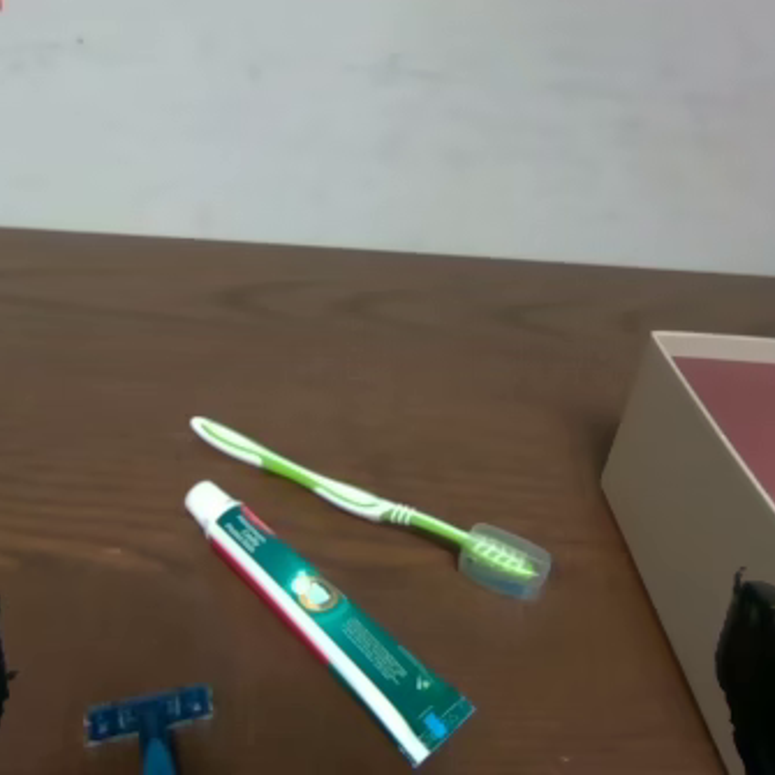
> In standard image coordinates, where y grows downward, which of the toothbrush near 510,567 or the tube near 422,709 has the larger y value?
The tube
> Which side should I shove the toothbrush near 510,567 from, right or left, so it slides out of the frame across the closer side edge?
Left
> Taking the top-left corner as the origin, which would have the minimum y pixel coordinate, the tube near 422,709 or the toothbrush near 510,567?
The toothbrush
